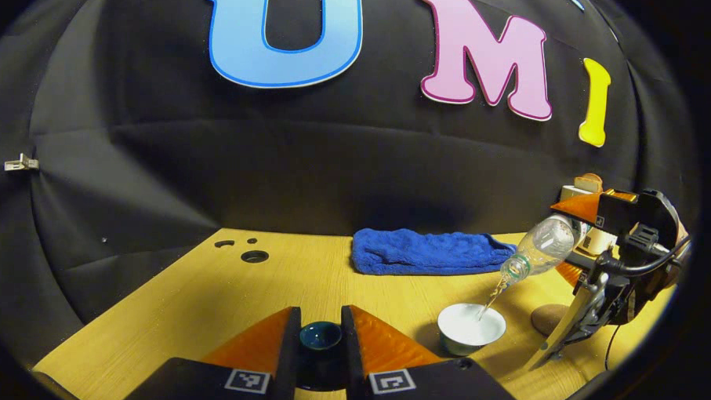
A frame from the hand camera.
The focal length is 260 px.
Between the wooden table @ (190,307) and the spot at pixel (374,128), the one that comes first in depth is the wooden table @ (190,307).
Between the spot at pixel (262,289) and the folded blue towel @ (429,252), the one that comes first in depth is the spot at pixel (262,289).
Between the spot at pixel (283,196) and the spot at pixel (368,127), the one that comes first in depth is the spot at pixel (368,127).
